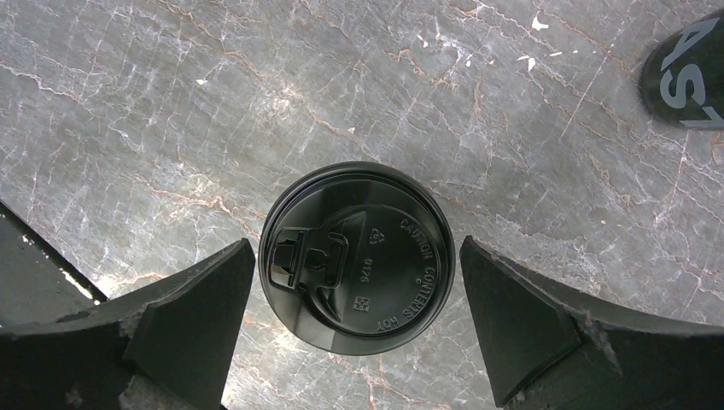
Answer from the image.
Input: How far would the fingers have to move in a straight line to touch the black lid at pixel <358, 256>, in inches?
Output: 0.4 inches
